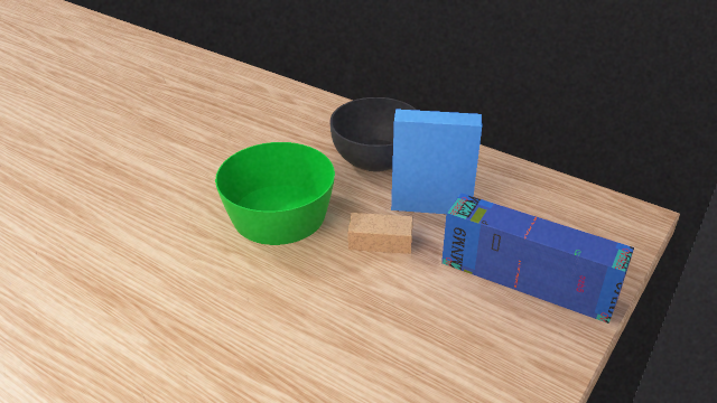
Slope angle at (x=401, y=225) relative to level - 0°
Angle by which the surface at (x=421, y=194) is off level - 90°
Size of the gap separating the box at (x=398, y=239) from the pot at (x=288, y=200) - 25 mm
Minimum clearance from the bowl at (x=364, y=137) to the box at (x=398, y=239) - 81 mm
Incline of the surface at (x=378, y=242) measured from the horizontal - 90°
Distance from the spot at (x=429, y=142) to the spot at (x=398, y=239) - 97 mm
